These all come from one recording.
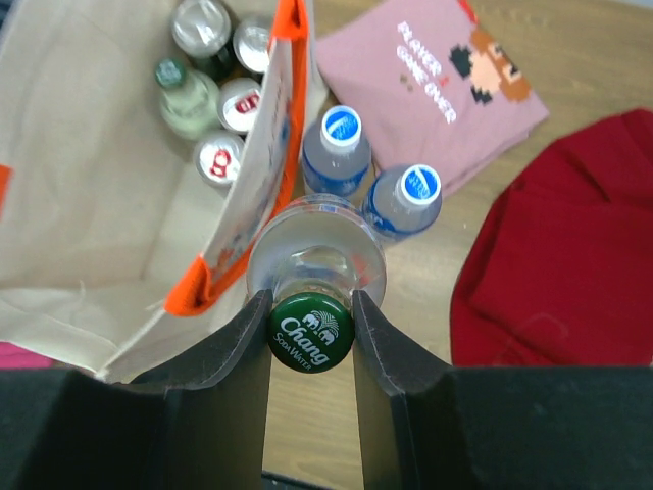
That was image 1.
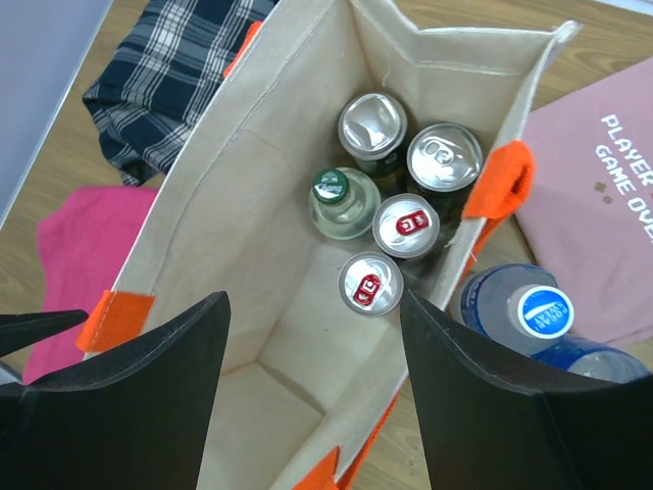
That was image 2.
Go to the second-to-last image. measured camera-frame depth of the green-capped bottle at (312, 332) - 11.9 cm
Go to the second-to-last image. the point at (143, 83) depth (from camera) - 37.1 cm
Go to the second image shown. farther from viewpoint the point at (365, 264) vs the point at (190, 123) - the point at (190, 123)
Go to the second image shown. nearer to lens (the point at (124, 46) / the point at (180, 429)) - the point at (180, 429)
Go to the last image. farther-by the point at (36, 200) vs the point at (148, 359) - 47.3 cm
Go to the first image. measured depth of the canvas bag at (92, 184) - 35.9 cm
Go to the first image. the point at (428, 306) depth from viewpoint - 49.4 cm
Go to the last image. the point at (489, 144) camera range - 29.7 cm
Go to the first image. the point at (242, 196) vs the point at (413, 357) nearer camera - the point at (413, 357)
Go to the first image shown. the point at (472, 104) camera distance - 49.4 cm
